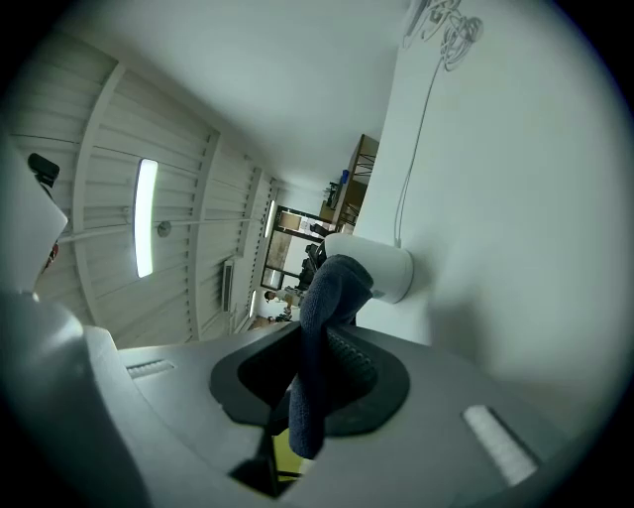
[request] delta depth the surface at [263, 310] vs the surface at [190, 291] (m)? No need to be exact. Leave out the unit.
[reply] 2.1
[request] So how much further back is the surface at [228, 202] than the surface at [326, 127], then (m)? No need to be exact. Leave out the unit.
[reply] 1.5
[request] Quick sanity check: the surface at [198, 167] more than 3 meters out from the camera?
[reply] No
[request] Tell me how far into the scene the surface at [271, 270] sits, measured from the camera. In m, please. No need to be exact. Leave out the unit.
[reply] 4.4
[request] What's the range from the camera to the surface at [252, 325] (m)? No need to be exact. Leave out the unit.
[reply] 4.2
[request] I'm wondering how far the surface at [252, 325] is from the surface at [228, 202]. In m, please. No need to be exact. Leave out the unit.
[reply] 3.7
